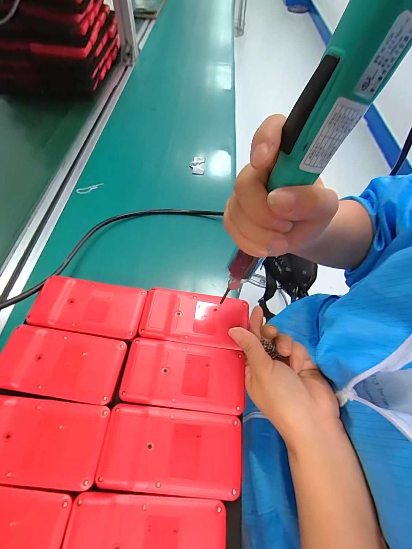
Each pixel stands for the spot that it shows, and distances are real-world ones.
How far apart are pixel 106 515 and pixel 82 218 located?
899mm

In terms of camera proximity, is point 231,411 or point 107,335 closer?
point 231,411

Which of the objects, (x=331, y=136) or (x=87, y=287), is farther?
(x=87, y=287)

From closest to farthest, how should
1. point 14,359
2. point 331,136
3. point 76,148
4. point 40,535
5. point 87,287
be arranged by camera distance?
point 331,136
point 40,535
point 14,359
point 87,287
point 76,148

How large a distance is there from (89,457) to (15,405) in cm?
8.4

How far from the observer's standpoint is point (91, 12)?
2.043 feet

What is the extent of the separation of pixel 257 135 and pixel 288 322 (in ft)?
1.04

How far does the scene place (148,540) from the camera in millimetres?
192

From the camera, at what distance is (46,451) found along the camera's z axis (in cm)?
21.8

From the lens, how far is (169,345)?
10.73 inches

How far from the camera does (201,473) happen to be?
0.22 metres

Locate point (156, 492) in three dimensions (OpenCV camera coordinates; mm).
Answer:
(-41, 178, 209)

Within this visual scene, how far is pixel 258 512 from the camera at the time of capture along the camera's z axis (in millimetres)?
293

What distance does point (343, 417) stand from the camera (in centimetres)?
22.1

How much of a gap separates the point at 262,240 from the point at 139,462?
0.21 meters

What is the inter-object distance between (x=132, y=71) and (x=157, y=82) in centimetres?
24.7

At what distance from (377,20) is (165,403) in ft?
0.96

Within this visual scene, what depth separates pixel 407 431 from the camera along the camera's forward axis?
160 mm

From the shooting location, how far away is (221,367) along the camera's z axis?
0.27 meters

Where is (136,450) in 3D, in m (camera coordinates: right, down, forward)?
(-0.060, 0.152, 0.222)

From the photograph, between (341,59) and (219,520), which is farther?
(219,520)

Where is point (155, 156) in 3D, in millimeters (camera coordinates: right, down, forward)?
(-203, -473, 1030)

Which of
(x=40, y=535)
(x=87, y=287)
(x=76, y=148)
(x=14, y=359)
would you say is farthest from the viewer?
(x=76, y=148)
